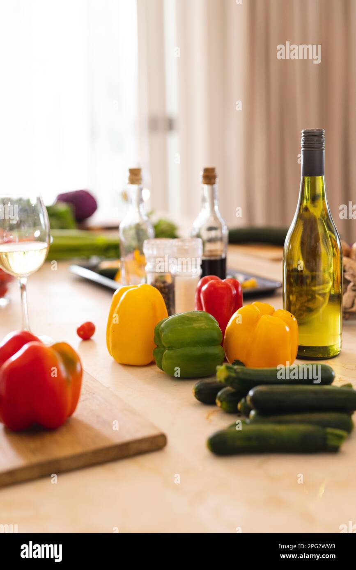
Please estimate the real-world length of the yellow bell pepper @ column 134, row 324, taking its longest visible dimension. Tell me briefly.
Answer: About 0.11 metres, I think.
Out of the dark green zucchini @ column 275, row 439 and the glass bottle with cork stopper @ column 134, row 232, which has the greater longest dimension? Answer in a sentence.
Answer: The glass bottle with cork stopper wins.
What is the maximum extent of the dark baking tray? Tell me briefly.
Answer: Looks like 0.40 metres.
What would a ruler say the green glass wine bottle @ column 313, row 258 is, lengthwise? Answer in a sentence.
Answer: It's 0.31 metres long.
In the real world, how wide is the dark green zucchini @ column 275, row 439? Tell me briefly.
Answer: Roughly 0.03 metres.
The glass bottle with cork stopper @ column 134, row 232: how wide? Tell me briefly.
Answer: Around 0.06 metres, I'd say.
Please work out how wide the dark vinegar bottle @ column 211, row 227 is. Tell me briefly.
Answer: About 0.06 metres.
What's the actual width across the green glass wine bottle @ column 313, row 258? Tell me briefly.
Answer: roughly 0.08 metres
